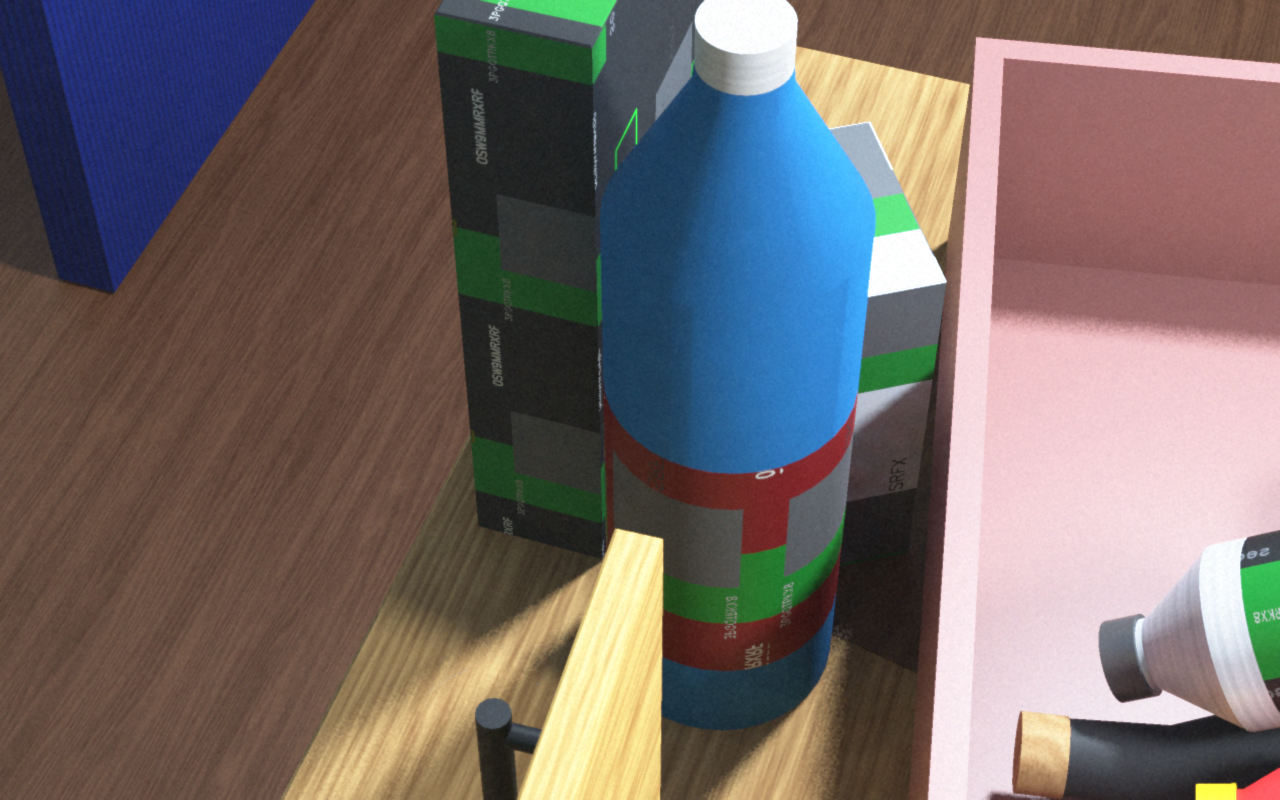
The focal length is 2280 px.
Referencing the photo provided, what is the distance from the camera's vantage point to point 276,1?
2.210m

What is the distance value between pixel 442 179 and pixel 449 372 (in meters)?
0.243

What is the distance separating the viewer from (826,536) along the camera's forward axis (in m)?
0.813

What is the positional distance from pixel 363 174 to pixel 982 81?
4.144 feet

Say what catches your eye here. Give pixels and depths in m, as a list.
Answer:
- bottle [736, 367]: 0.719 m

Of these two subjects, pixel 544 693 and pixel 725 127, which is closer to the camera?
pixel 725 127

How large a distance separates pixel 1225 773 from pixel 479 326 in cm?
31.2

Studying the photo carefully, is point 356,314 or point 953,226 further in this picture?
point 356,314

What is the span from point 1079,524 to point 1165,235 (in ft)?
0.509

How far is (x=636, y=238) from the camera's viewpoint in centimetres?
70.8

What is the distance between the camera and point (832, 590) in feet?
2.799

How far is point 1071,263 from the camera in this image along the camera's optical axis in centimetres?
103.5

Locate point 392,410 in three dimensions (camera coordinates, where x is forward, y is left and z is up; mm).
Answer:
(1945, 211, -9)

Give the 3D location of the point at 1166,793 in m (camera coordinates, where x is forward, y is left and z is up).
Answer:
(0.812, -0.187, -0.140)

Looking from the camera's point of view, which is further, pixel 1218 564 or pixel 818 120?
pixel 1218 564

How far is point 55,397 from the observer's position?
1.955m

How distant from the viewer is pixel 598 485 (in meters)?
0.894

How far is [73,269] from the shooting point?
2026 millimetres
